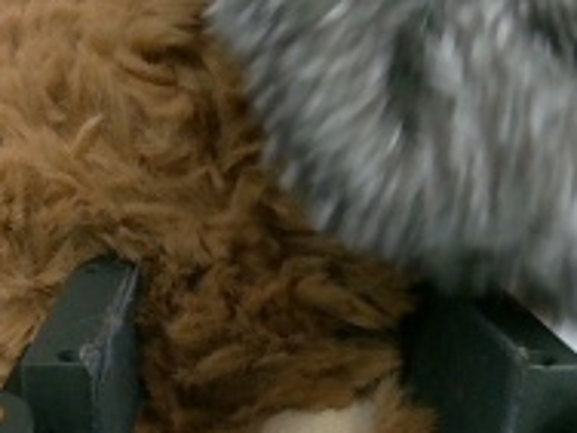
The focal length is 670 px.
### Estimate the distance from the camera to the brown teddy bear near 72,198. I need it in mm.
91 mm.

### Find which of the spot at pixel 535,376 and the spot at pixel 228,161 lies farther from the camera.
The spot at pixel 228,161.

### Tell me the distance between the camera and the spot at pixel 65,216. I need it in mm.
91 mm.

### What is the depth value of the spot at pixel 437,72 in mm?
88 mm.

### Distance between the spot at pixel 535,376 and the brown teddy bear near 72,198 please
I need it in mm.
63 mm.

